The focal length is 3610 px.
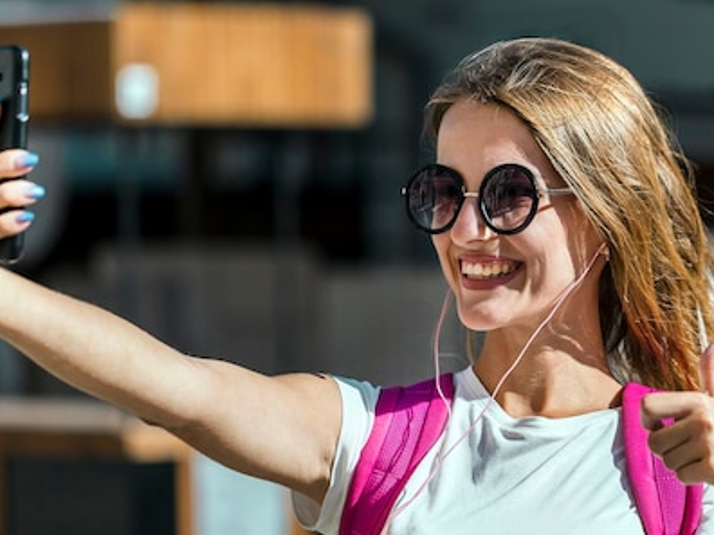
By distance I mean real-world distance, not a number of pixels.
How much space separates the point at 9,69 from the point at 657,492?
0.76 m

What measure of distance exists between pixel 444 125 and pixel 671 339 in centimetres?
34

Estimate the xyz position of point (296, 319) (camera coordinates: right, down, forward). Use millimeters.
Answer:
(-327, 283, 19574)

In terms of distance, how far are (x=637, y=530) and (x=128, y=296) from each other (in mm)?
9005

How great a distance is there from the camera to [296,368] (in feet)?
61.3

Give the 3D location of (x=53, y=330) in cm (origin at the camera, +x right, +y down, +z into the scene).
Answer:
(-28, 6, 333)

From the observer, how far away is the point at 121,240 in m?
12.4

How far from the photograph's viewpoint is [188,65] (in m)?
12.1

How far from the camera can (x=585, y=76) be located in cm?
360

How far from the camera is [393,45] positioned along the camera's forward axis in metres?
30.6

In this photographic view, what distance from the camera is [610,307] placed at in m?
3.87

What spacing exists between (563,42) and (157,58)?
8212 mm

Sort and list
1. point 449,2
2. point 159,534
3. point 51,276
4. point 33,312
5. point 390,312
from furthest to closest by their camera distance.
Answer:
point 449,2 > point 51,276 > point 390,312 > point 159,534 > point 33,312

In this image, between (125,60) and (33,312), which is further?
(125,60)

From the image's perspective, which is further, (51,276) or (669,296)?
(51,276)

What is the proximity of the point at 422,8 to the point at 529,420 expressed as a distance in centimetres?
2789

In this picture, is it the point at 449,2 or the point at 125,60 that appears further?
the point at 449,2

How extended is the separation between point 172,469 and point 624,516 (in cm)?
788

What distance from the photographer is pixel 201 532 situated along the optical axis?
37.5ft

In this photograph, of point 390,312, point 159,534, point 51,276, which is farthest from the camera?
point 51,276

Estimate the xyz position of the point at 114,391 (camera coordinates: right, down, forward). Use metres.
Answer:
(-0.23, 0.12, 3.38)

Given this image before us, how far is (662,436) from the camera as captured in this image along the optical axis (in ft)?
10.4

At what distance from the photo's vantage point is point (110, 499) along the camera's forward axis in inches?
443
